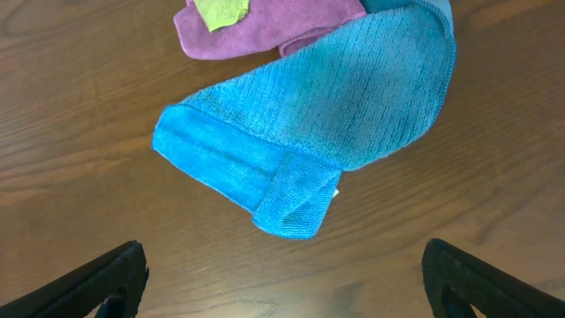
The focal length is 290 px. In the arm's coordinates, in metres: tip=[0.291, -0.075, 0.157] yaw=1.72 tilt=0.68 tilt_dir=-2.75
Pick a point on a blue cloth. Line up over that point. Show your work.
Blue cloth: pixel (266, 136)
Where the gripper would land: (315, 239)
Error right in the image ≈ -0.044 m
Error up in the image ≈ 0.095 m
Image right, in the arm's axes = (cos(yaw), sin(yaw)) = (cos(1.72), sin(1.72)) = (-0.149, 0.989)
Image up, in the arm's axes = (-sin(yaw), cos(yaw)) = (-0.989, -0.149)
Move = error right × image right + error up × image up = -0.044 × (-0.149, 0.989) + 0.095 × (-0.989, -0.149) = (-0.087, -0.058) m
Target = tip + move = (0.291, -0.075) + (-0.087, -0.058) = (0.204, -0.133) m
Distance to move = √((-0.087)² + (-0.058)²) = 0.105 m
Already lined up (within 0.02 m)? 0.105 ≥ 0.02, so no
